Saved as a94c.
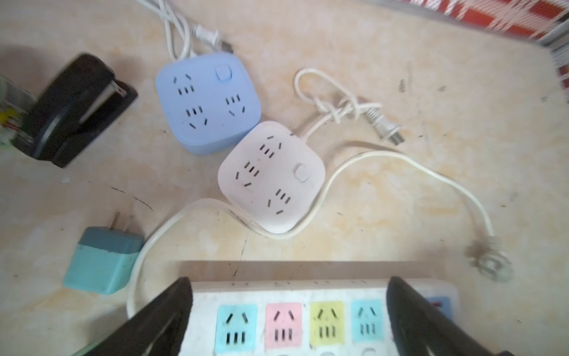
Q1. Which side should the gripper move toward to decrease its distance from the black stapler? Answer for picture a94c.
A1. left

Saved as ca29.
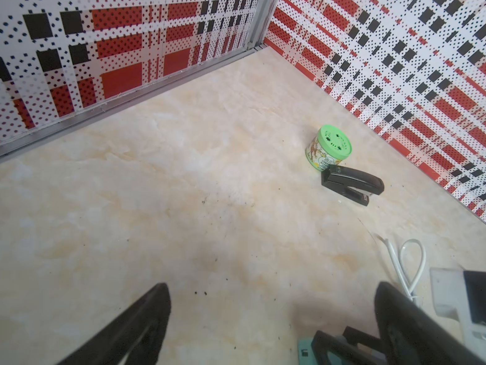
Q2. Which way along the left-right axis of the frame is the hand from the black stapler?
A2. left

